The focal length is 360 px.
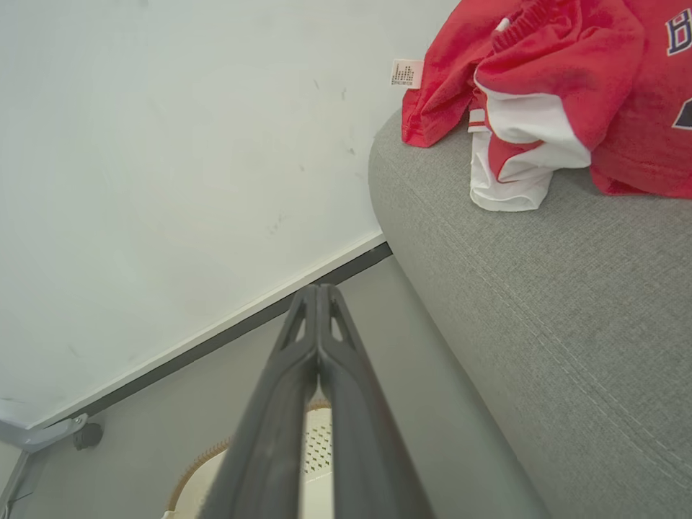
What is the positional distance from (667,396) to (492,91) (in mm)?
178

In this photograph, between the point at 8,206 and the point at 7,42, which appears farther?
the point at 8,206

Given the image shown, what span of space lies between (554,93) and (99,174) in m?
0.643

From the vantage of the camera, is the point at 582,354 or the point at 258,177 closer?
the point at 582,354

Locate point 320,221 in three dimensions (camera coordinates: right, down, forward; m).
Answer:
(-0.052, -0.074, 0.696)

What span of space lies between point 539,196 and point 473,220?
0.050 meters

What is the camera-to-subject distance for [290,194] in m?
0.654

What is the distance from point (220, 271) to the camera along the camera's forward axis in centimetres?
71.5

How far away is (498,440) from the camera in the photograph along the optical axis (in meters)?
0.446

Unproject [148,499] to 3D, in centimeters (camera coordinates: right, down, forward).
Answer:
(-39.2, 47.5, 62.2)

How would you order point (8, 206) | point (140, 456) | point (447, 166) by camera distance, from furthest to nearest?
point (140, 456) → point (8, 206) → point (447, 166)

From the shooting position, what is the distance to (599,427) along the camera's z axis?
16.8 centimetres

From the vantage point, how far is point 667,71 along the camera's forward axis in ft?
0.509

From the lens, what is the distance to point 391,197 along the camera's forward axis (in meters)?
0.403

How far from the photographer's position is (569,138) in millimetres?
172

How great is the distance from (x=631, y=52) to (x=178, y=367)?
0.951m

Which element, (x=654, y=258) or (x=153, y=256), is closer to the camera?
(x=654, y=258)

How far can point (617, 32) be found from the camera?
16.3 cm

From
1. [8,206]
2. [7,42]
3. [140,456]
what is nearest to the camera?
[7,42]

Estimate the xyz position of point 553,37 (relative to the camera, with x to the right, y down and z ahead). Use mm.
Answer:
(106, -114, 186)

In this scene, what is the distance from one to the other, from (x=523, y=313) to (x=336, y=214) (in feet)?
1.669

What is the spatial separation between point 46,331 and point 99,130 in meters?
0.487

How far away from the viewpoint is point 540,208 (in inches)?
9.19
